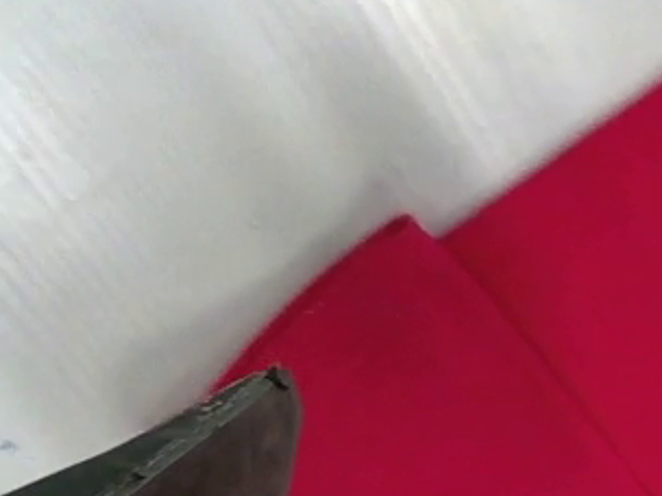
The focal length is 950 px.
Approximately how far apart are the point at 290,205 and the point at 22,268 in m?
0.06

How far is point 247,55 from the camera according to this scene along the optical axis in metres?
0.23

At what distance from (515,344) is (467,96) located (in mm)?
70

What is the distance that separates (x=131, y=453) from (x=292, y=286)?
0.449ft

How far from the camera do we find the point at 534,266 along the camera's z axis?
25.5 cm

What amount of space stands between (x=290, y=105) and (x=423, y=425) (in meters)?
0.10

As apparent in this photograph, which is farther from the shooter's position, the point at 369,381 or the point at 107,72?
the point at 369,381

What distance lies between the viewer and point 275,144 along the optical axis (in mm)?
241

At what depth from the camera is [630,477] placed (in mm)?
276

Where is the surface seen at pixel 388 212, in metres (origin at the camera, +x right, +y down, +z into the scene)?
(0.016, -0.009, 0.248)

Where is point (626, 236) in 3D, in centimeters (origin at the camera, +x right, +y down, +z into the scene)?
(8.2, -0.4, 25.5)

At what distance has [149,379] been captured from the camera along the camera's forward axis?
25.4cm

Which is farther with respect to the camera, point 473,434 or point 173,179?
point 473,434

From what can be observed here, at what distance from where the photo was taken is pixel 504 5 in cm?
23.6

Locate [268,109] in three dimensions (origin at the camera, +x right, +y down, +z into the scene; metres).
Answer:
(-0.013, -0.033, 0.239)

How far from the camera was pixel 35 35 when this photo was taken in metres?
0.23

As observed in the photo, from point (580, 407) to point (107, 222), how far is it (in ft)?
0.45

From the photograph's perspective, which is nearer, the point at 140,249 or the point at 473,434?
the point at 140,249

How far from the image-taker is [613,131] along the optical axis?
247 millimetres

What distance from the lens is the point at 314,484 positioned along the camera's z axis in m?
0.27

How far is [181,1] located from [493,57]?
0.244ft
